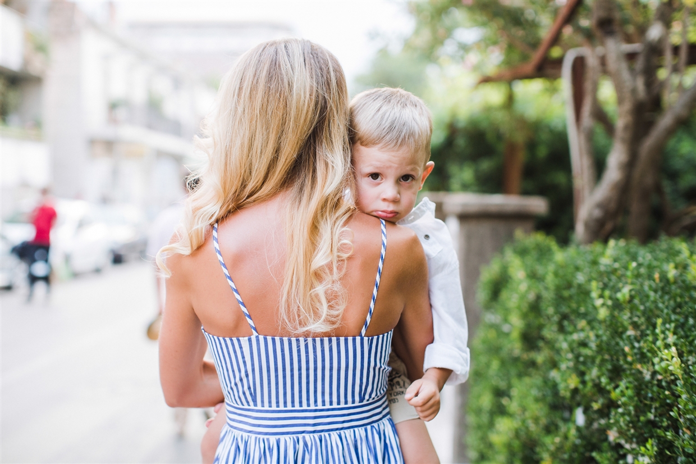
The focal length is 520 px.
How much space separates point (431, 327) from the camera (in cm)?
152

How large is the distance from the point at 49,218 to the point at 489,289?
29.4ft

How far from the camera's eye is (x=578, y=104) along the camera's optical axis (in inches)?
169

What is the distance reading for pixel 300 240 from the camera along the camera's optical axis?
1274mm

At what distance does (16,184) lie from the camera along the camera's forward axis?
17.1 m

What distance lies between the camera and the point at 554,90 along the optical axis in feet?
19.6

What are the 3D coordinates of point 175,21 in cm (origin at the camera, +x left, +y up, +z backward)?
(1820, 2229, -5509)

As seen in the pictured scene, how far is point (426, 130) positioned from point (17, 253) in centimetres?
1052

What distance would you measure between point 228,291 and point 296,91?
0.52 meters

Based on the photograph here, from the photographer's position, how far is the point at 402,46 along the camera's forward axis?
6297 millimetres

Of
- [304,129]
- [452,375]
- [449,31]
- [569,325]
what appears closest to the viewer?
[304,129]

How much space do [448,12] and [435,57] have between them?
2.57ft

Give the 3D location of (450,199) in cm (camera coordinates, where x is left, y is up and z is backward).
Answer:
(-80, 25, -404)

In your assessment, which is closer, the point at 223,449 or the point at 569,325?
the point at 223,449

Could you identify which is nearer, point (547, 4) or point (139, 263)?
point (547, 4)

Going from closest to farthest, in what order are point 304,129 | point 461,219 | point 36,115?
point 304,129, point 461,219, point 36,115

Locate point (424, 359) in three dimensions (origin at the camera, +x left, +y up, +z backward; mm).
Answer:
(-226, -375, -1538)

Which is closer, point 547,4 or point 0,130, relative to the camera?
point 547,4

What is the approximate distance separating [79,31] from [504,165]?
69.6 feet

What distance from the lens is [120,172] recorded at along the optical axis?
2589cm

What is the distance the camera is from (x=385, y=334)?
1.39 meters

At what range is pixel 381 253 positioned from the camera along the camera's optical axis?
131 centimetres

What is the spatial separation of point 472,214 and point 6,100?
1909 cm
